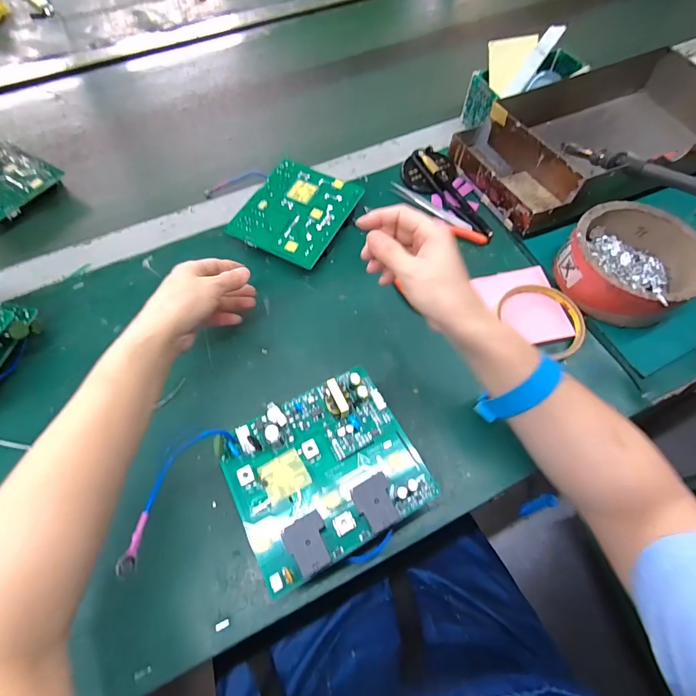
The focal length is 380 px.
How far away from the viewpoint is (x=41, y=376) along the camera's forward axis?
37.8 cm

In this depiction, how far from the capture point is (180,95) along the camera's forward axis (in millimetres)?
590

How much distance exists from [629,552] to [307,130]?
0.599m

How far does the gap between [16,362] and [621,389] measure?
580mm

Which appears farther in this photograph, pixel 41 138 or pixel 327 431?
pixel 41 138

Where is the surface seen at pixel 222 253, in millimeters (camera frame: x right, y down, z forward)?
(-142, -109, 435)

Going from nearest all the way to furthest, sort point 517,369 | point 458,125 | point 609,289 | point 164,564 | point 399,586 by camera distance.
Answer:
point 517,369
point 164,564
point 609,289
point 399,586
point 458,125

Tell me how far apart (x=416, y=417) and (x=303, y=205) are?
27.0cm

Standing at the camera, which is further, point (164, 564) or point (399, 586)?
point (399, 586)

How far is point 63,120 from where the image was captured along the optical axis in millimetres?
563

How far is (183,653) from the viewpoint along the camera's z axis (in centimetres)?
28.5

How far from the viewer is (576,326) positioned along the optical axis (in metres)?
0.383

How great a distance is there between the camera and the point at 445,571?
1.566ft

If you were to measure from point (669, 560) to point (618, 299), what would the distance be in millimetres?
219

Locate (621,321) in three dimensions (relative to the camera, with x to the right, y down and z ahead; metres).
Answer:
(0.273, -0.027, 0.382)

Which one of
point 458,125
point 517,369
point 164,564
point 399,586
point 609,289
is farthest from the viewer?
point 458,125

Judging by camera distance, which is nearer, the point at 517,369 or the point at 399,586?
the point at 517,369

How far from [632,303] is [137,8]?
963 mm

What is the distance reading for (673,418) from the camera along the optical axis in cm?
132.1

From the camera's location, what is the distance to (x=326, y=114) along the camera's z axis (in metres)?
0.563

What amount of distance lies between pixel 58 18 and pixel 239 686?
3.621 feet

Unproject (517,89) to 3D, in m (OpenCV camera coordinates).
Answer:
(0.225, -0.343, 0.494)

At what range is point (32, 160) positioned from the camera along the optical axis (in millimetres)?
494
